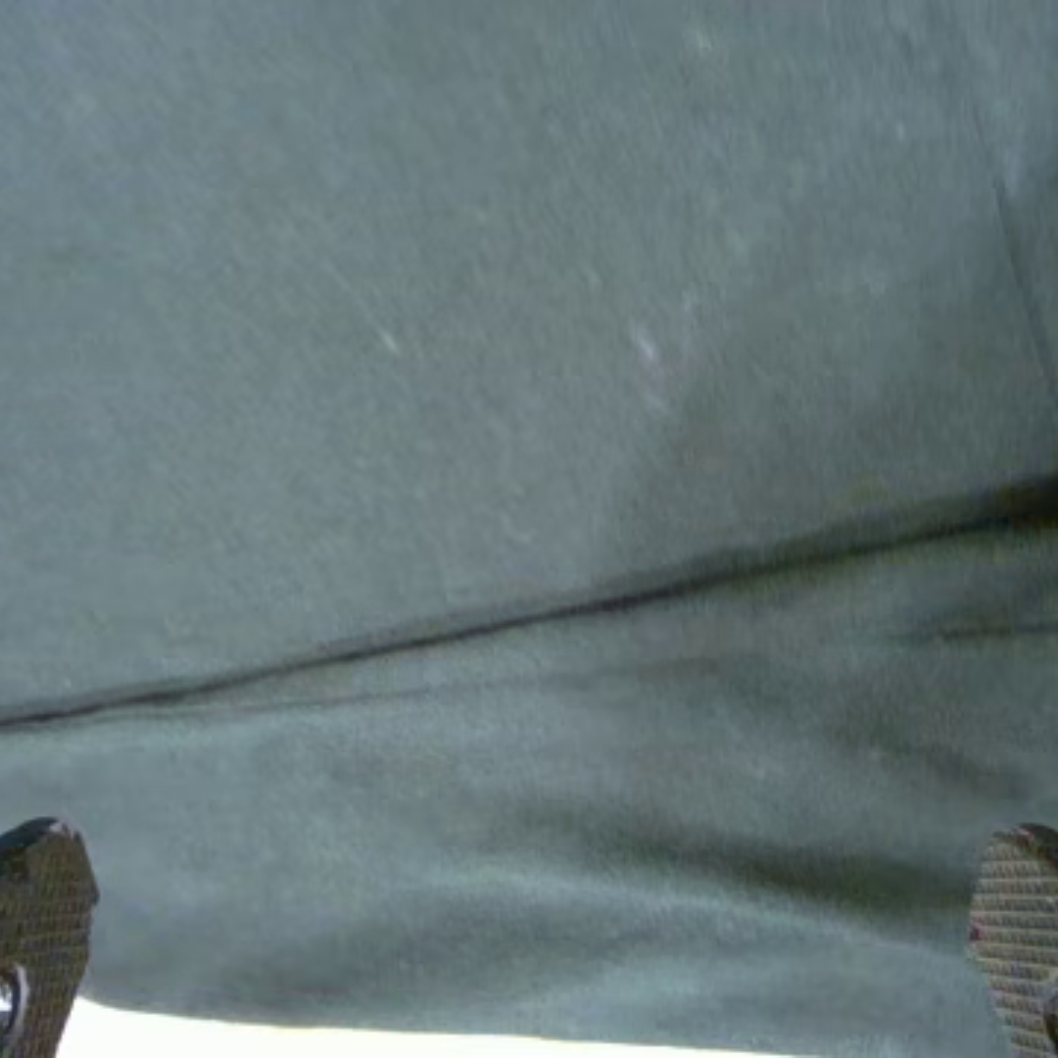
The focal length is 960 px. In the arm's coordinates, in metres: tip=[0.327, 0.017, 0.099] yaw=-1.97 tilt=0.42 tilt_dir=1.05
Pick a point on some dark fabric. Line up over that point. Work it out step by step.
Dark fabric: pixel (401, 451)
Going straight down, the gripper lands at: (760, 518)
Offset right in the picture ~ -0.083 m
Offset up in the picture ~ 0.003 m
Picture right, in the arm's axes = (cos(yaw), sin(yaw)) = (cos(-1.97), sin(-1.97)) = (-0.389, -0.921)
Picture up, in the arm's axes = (-sin(yaw), cos(yaw)) = (0.921, -0.389)
Move = offset right * picture right + offset up * picture up = -0.083 * (-0.389, -0.921) + 0.003 * (0.921, -0.389) = (0.035, 0.075) m
New position = tip + move = (0.327, 0.017) + (0.035, 0.075) = (0.362, 0.092) m
Length of the move = sqrt(0.035**2 + 0.075**2) = 0.083 m
Lined up before the move (within 0.02 m)? 0.083 >= 0.02, so no
